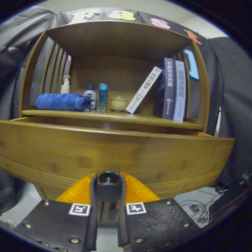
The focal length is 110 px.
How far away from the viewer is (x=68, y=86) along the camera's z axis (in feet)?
1.538

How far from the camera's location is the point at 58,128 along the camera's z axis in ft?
0.462

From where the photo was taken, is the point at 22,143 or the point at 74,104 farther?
the point at 74,104

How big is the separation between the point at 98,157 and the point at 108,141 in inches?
1.25

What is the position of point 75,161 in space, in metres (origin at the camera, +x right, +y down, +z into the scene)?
(-0.074, 0.060, 0.152)

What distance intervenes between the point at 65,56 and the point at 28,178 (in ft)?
2.049

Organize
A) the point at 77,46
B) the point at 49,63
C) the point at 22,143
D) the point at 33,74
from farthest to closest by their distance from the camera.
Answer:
the point at 77,46 → the point at 49,63 → the point at 33,74 → the point at 22,143

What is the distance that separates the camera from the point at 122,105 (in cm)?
49.9

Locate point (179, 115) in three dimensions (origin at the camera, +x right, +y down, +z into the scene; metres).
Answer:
(0.181, -0.041, 0.360)

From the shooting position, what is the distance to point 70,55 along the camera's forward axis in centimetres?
47.5

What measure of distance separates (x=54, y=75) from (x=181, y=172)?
0.591 meters

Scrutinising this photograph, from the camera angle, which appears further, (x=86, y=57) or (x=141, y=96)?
(x=86, y=57)

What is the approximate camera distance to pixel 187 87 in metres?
0.369

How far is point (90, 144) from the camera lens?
0.493 ft

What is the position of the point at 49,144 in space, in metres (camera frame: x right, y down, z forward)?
(-0.114, 0.033, 0.143)

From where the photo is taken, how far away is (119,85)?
1.898ft

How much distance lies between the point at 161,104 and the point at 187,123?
0.143 meters

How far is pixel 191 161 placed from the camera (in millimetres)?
176

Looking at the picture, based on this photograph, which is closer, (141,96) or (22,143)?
(22,143)

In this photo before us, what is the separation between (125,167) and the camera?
0.162 m

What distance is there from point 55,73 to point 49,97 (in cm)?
21.9

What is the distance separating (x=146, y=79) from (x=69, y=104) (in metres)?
0.307

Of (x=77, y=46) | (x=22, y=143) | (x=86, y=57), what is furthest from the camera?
(x=86, y=57)
